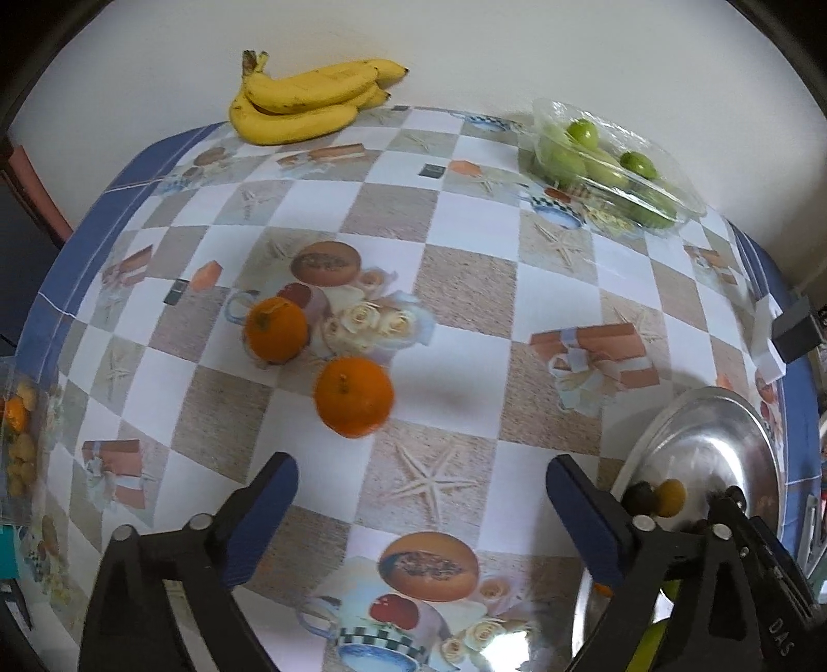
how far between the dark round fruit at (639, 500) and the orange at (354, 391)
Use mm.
My estimate is 165 mm.
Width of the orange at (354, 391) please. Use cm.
Best guess: 3.9 cm.
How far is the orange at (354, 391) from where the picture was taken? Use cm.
Around 14.3 cm.
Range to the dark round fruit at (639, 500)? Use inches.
I'd estimate 5.3 in.
